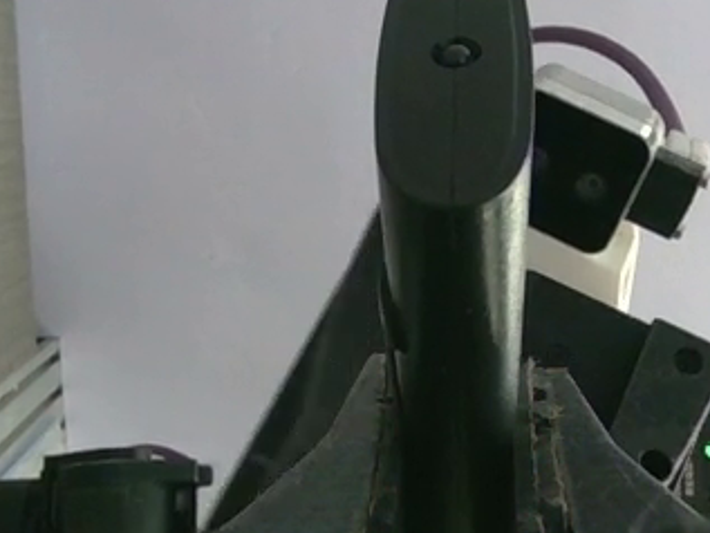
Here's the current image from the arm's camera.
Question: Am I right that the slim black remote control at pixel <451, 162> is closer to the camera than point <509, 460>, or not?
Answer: Yes.

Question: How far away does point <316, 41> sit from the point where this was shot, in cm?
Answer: About 82.0 cm.

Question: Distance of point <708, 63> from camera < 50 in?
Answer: Yes.

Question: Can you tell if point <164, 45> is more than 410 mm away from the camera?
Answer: Yes.

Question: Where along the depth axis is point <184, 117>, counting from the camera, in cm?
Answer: About 82.5 cm.

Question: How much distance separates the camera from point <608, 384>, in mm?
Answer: About 248 mm.

